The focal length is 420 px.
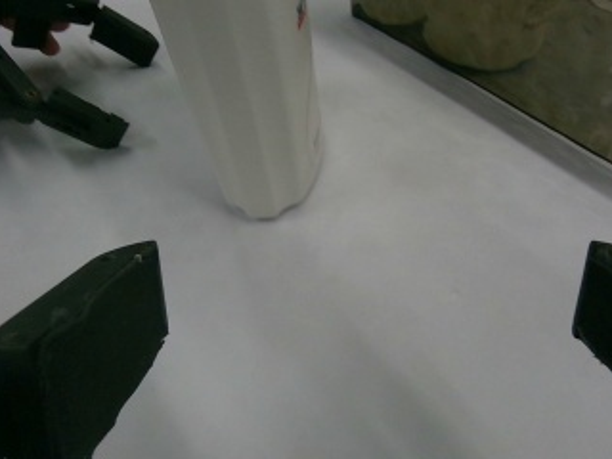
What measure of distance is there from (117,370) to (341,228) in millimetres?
147

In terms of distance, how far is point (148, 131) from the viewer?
0.27m

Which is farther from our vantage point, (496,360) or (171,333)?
(171,333)

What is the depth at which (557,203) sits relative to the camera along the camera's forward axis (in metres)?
0.20

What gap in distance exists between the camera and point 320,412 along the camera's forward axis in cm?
15.9

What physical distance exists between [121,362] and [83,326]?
0.038 ft

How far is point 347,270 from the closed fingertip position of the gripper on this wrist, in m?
0.08

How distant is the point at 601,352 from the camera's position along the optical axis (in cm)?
7.3

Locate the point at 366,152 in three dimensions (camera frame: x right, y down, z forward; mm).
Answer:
(35, -44, 235)

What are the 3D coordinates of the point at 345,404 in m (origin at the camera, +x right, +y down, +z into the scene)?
(0.015, 0.067, 0.159)

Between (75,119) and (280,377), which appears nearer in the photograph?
(280,377)

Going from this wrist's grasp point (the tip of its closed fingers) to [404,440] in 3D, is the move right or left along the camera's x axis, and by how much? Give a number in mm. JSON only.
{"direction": "right", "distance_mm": 20}

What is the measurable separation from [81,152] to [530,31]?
263 millimetres

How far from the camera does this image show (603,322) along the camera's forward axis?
0.07 meters

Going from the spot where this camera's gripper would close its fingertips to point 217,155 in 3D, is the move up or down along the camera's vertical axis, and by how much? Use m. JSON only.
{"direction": "up", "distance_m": 0.039}

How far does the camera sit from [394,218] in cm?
20.6

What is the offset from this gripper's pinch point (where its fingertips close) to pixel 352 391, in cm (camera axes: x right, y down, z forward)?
(0.3, 5.7, 5.0)

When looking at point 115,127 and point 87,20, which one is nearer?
point 115,127

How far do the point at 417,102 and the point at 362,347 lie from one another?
160 mm

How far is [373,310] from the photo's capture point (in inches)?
7.07

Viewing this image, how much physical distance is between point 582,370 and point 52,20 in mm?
347

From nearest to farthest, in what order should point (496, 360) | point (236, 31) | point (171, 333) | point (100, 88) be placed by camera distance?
1. point (236, 31)
2. point (496, 360)
3. point (171, 333)
4. point (100, 88)

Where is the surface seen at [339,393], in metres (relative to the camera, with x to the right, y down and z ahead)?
(0.013, 0.064, 0.162)

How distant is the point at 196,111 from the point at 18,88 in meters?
0.11

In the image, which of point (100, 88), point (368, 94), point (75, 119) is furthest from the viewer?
point (100, 88)

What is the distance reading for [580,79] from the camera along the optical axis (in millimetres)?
197

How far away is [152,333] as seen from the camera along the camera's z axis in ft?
0.26
